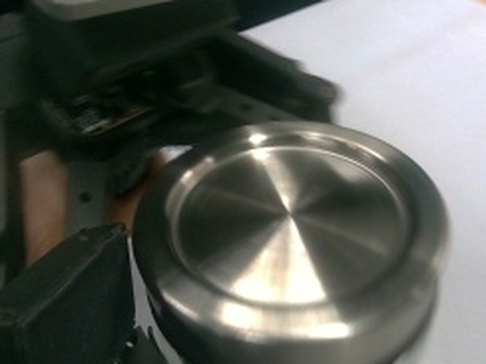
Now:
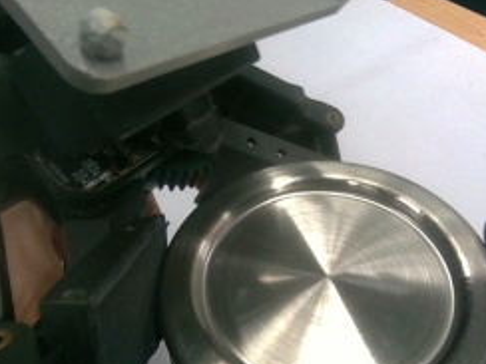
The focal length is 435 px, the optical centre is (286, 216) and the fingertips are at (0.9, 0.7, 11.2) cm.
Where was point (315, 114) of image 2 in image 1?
[308, 87]
